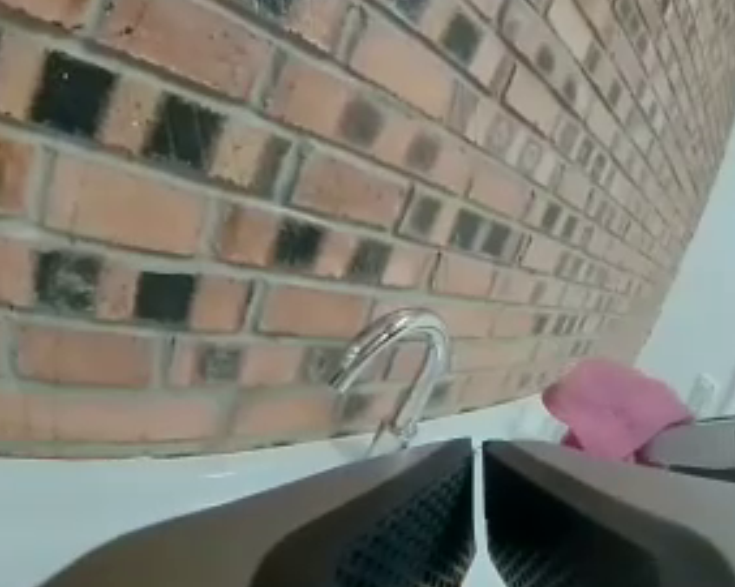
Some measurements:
Let me know the depth of point (535, 173). -> About 47.9 centimetres
Say the depth of point (572, 272). -> About 66.6 centimetres
Would you say point (374, 303) sits under 20 centimetres away from the camera? Yes or no? -> No
Checking: how far is point (374, 303) from point (572, 272)? -> About 44.0 centimetres
